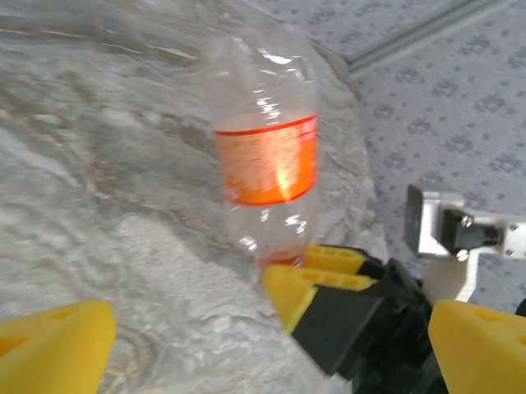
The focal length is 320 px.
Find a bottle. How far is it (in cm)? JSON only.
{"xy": [260, 88], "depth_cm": 15.3}
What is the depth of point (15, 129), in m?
0.238
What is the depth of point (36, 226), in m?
0.236
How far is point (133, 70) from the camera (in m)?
0.320
